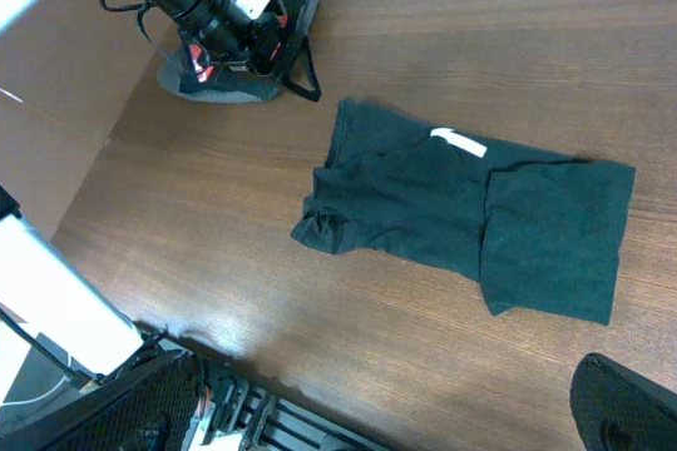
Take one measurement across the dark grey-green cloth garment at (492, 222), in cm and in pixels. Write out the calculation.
True size ≈ 37.5 cm
Edges: (315, 180), (617, 253)
Size in pixels = √((617 - 315)² + (253 - 180)²) = 311 px
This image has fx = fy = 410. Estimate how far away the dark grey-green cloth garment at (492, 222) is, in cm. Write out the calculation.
Distance from the camera = focal length × true size / size in pixels = 410 × 37.5 / 311 = 49.4 cm
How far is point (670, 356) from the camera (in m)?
0.392
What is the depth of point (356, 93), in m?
0.677
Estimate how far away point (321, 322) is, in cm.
54.7
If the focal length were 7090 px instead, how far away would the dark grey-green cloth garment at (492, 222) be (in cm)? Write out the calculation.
Distance from the camera = focal length × true size / size in pixels = 7090 × 37.5 / 311 = 854.9 cm
